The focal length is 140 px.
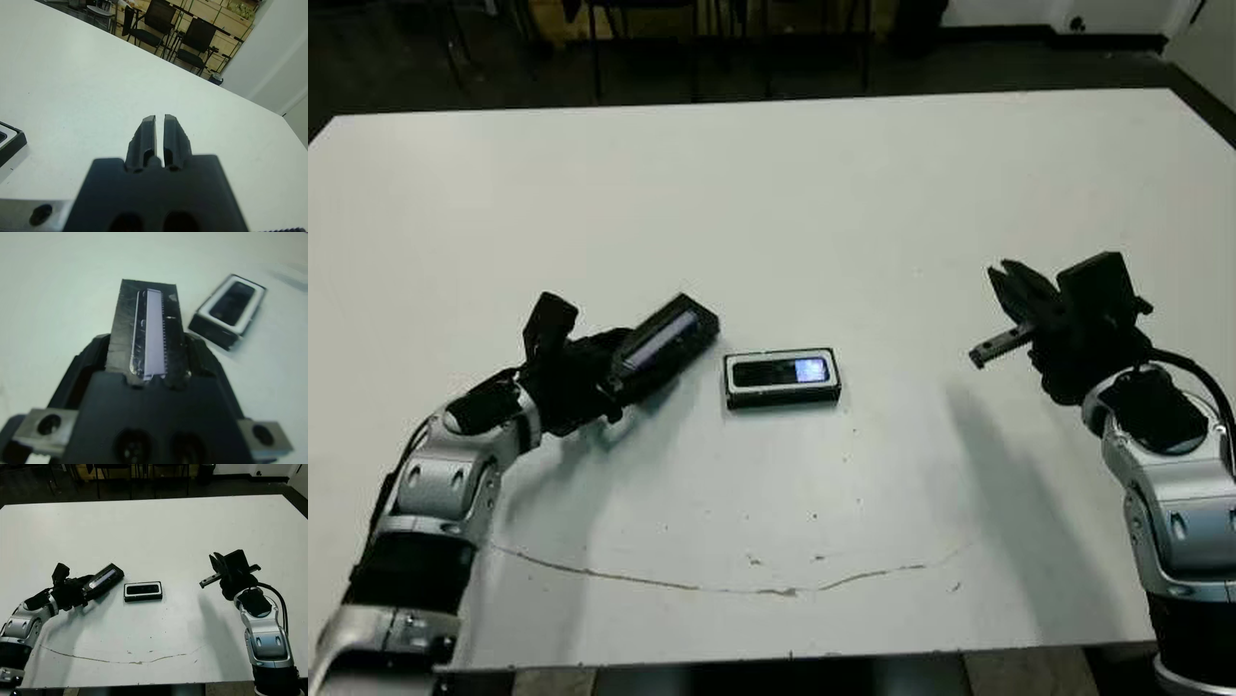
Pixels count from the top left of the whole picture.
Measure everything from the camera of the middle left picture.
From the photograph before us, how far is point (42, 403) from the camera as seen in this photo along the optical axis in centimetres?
11.7

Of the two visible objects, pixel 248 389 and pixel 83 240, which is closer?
pixel 248 389

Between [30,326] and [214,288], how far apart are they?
26.1 cm

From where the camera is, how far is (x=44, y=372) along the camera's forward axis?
0.427ft

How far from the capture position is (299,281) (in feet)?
0.956

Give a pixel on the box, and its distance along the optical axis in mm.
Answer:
(207, 322), 157 mm

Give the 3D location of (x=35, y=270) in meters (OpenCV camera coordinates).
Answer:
(-0.162, -0.114, 0.203)

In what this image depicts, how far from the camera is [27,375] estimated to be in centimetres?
12.7

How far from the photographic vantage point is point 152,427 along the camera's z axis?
1.67 inches

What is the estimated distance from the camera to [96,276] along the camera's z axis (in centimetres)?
21.2

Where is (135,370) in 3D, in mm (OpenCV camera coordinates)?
(-6, 12, 79)

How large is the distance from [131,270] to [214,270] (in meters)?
0.156

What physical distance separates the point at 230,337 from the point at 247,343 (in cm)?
4.6

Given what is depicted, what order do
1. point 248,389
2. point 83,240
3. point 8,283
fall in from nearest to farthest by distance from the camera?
point 248,389 < point 8,283 < point 83,240

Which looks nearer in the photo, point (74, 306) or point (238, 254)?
point (74, 306)

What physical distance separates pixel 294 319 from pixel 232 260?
0.171 meters

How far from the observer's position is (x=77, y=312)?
17.2 cm

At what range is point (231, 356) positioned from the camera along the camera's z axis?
0.540 ft

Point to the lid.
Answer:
[148, 324]
